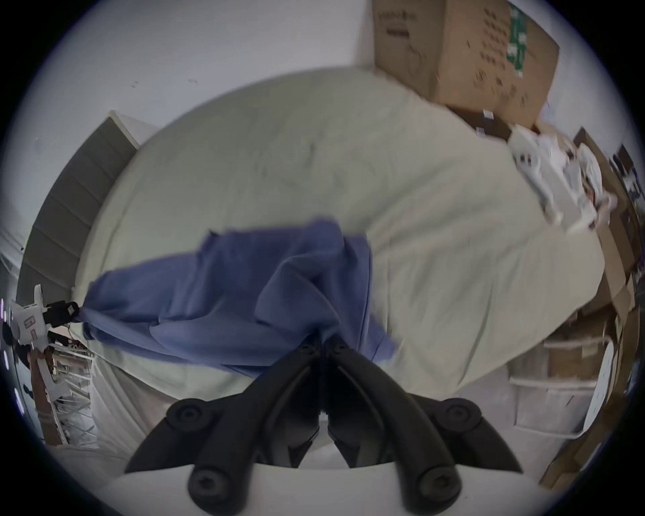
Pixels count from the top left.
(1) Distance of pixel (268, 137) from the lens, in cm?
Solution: 32.9 cm
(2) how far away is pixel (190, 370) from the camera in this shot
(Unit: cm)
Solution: 17.0 cm
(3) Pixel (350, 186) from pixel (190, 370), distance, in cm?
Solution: 31.5 cm
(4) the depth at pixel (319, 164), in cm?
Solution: 27.0 cm
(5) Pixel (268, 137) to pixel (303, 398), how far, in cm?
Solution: 41.4 cm
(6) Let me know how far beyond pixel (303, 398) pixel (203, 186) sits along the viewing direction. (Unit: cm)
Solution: 22.8 cm
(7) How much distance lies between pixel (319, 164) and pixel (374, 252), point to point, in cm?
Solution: 16.5 cm
